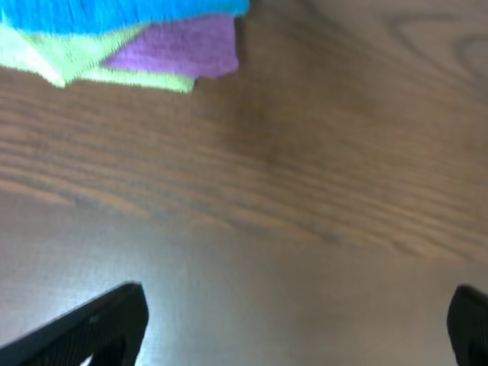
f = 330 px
**Question:** Where's the purple cloth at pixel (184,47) relative to you, gripper frame, all three ways?
**Answer:** 8.3 centimetres left, then 5.6 centimetres up, then 19.8 centimetres forward.

**Question:** Where's the blue fabric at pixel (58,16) relative to you, gripper frame, all three ways?
**Answer:** 12.7 centimetres left, then 7.6 centimetres up, then 12.8 centimetres forward.

